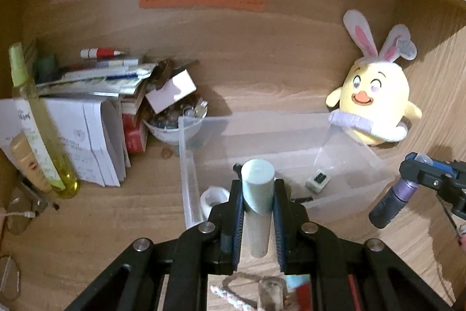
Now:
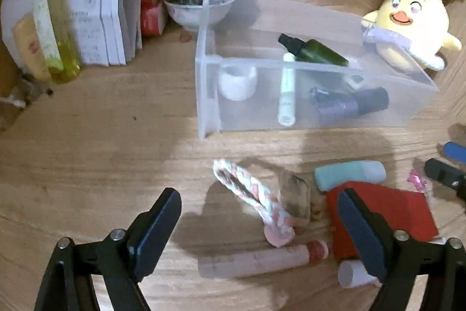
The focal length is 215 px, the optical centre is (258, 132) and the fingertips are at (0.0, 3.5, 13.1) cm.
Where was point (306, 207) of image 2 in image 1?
[280, 302]
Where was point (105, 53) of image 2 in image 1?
[100, 176]
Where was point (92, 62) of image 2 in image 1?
[89, 180]
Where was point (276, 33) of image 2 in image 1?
[246, 142]
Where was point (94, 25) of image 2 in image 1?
[86, 154]
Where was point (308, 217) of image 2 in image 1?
[282, 309]
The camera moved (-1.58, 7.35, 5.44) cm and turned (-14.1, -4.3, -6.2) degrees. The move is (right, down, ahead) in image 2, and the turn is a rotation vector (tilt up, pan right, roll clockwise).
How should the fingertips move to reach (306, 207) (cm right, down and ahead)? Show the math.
Same point in image 1: (280, 302)
Lens distortion: too large to triangulate
Estimated depth: about 14.3 cm
Right of the camera: about 3.4 cm
Down from the camera: about 5.3 cm
From the fingertips = (right, down, depth) - fingertips = (3.4, 5.3, 14.3) - (0.0, 3.5, 13.1) = (3.4, 1.8, 1.2) cm
Between the fingers? no
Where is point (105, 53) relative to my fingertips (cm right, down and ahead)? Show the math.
Same point in image 1: (100, 176)
Lens distortion: too large to triangulate
Estimated depth: about 19.8 cm
Right of the camera: about -18.6 cm
Down from the camera: about -9.5 cm
From the fingertips = (right, down, depth) - fingertips = (-18.6, -9.5, 19.8) - (0.0, 3.5, 13.1) = (-18.6, -13.0, 6.7) cm
Between the fingers? no
